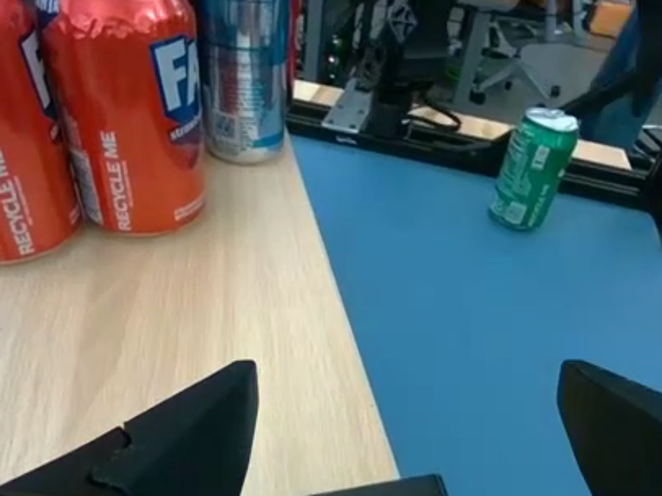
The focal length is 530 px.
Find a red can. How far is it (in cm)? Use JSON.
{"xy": [118, 39], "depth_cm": 21.2}
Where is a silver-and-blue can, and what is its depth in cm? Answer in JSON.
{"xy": [245, 18], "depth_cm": 28.2}
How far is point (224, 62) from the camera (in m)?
0.299
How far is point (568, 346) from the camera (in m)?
0.491
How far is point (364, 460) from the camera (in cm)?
21.2
